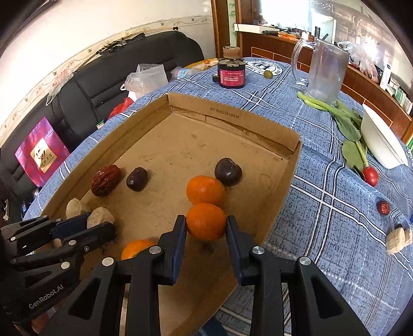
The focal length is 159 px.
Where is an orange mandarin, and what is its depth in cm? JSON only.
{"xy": [205, 221], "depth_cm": 10.6}
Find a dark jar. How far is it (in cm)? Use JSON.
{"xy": [231, 73], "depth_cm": 25.8}
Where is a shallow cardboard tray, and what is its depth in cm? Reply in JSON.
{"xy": [232, 116], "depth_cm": 18.2}
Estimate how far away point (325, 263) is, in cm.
10.3
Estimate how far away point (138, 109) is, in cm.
25.1
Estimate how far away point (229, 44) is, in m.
0.99
